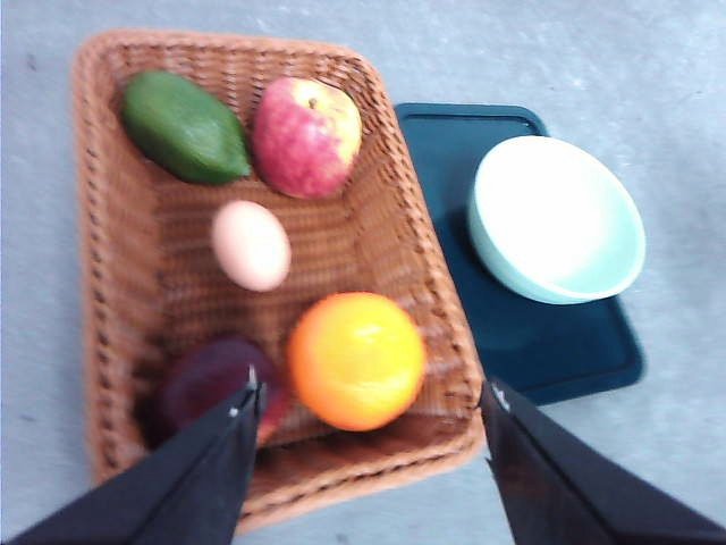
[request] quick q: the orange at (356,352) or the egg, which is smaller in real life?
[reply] the egg
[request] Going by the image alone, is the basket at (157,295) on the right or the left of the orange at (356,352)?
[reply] left
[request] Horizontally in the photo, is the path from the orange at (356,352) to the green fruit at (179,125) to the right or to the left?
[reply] left
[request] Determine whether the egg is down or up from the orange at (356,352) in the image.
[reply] up
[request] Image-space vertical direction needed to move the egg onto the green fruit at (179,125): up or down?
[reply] up
